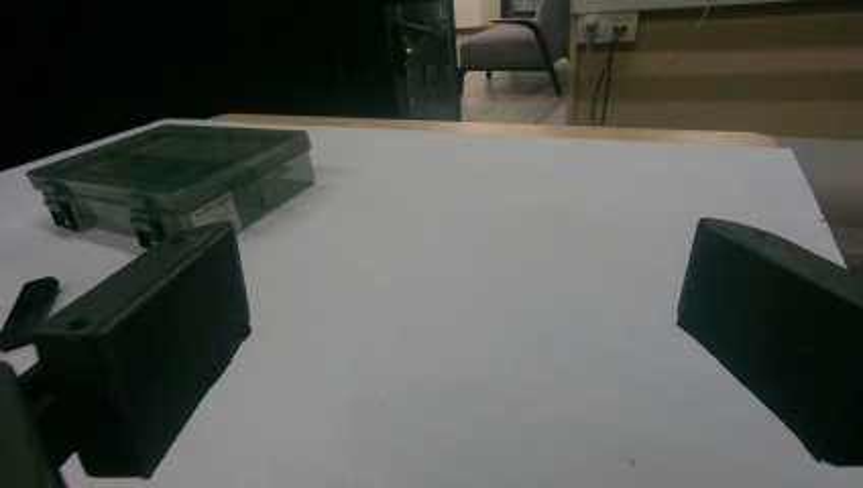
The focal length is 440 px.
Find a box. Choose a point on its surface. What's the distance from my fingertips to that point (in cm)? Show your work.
Where the fingertips would meet: at (466, 269), depth ≈ 11.2 cm
Box: at (174, 171), depth ≈ 33.3 cm
Ahead = object depth - fingertip depth = 33.3 - 11.2 = 22.1 cm
Right of the fingertips ≈ -20.3 cm
Down from the fingertips ≈ -6.1 cm
Straight-line distance = √(ahead² + right² + down²) = √(22.1² + (-20.3)² + (-6.1)²) = 30.6 cm
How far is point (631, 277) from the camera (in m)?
0.231
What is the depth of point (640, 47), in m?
1.345
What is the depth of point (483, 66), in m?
3.436
